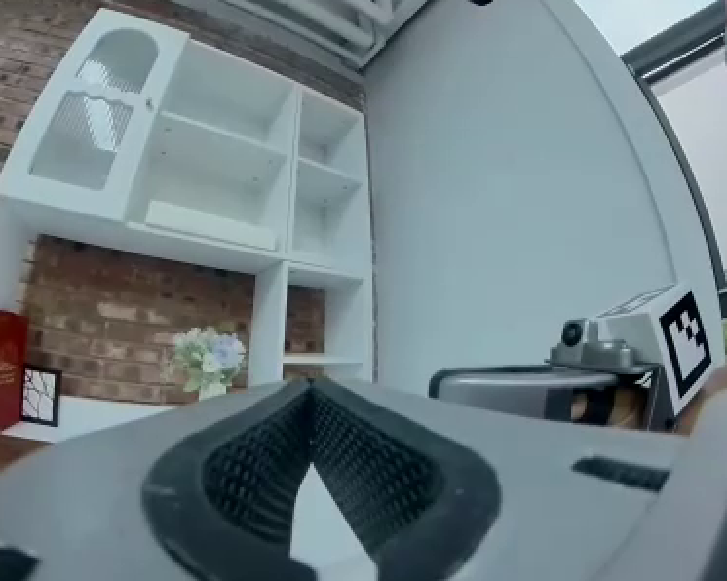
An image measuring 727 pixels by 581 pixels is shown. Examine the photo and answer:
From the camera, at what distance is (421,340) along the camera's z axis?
1.174 meters

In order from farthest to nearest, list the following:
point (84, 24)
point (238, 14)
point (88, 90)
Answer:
point (238, 14) → point (84, 24) → point (88, 90)

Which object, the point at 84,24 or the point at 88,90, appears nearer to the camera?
the point at 88,90

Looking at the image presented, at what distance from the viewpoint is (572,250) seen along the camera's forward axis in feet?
2.623

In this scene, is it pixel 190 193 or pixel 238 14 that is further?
pixel 238 14

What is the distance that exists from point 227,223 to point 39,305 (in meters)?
0.623

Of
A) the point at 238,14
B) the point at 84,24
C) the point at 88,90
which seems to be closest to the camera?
the point at 88,90

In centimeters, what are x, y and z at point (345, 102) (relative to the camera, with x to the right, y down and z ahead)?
(-6.6, -106.2, 146.1)

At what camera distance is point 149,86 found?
1.661 feet

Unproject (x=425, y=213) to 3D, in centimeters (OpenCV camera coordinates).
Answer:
(26.6, -31.4, 121.0)

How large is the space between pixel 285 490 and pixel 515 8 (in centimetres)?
156.9

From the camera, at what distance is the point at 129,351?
2.315 ft

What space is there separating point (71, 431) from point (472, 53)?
194.3cm

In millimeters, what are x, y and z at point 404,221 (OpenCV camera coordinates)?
(187, -302, 1295)

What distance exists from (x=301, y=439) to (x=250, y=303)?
0.940 meters

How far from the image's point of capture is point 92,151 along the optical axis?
433 millimetres

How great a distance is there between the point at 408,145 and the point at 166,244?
114.8 cm

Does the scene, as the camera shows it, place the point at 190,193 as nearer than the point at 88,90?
No

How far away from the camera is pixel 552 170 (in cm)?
83.3

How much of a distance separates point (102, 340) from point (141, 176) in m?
0.501

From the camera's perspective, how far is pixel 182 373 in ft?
1.996

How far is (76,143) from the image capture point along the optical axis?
407 mm

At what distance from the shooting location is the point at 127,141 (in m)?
0.477
